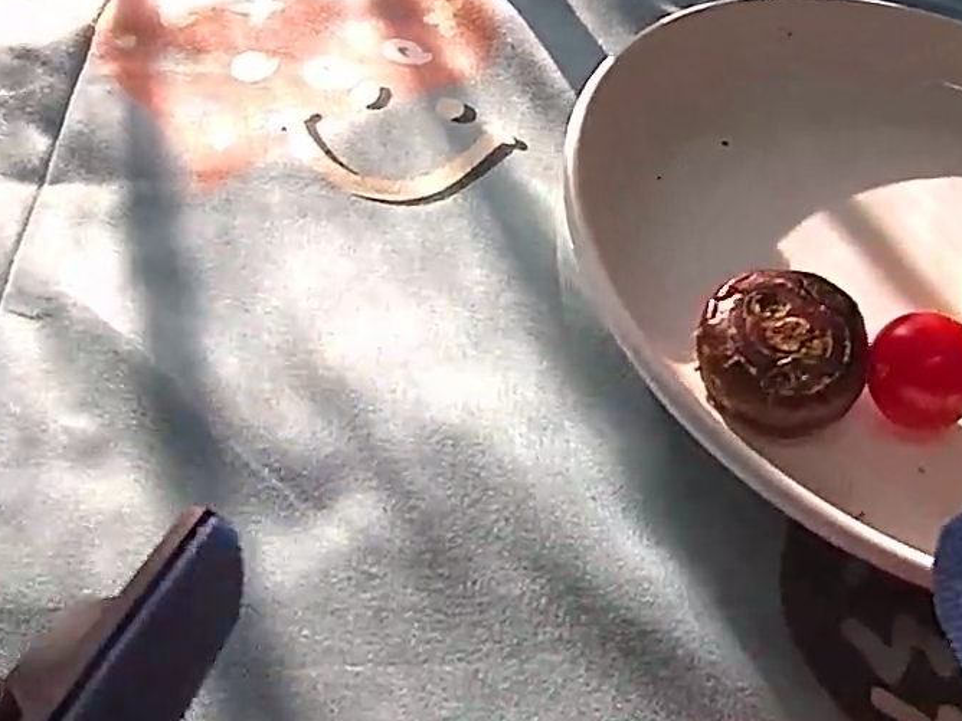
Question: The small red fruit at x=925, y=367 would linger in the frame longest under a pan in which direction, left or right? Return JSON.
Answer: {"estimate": "right"}

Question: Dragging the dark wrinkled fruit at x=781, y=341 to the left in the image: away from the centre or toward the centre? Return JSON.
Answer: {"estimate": "toward the centre"}

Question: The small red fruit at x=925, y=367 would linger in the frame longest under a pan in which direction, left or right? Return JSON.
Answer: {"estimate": "right"}

